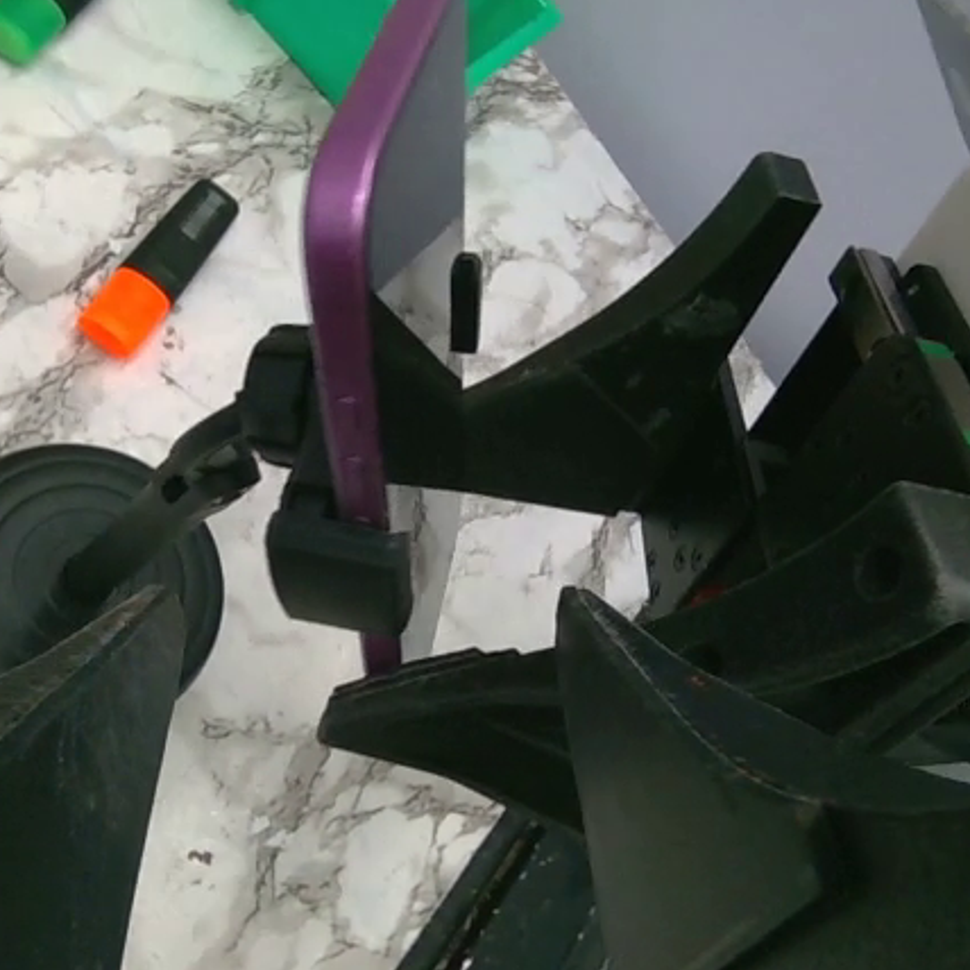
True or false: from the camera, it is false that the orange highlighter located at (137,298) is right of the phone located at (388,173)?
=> true
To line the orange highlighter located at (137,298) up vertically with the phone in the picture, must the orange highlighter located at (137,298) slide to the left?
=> no
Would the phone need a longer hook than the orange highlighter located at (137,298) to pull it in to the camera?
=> no
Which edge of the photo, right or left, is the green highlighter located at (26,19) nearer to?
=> left
